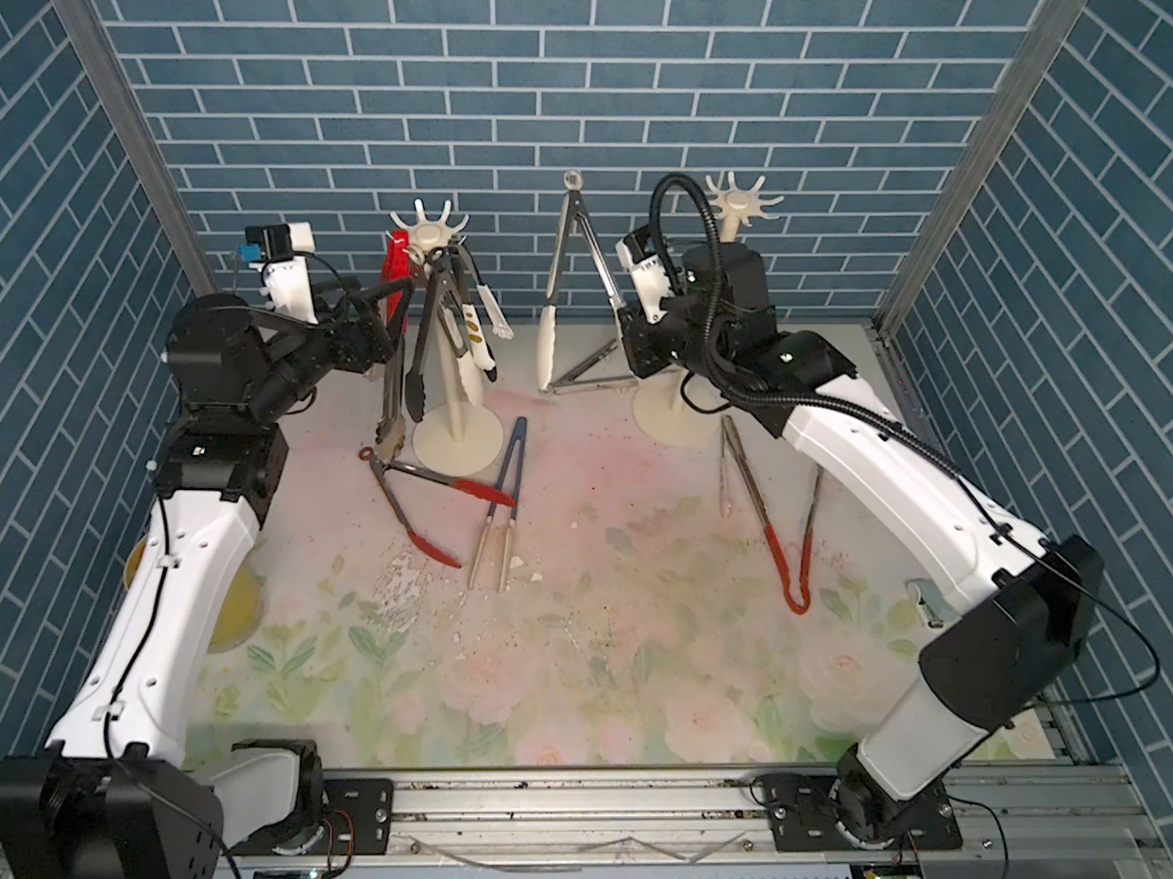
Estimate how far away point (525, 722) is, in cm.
81.9
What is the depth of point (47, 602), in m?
0.814
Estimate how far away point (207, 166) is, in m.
1.027
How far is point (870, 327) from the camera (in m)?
1.264
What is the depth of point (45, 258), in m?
0.804
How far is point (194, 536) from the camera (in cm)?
48.3
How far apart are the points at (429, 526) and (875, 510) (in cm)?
62.4
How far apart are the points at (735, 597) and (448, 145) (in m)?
0.746
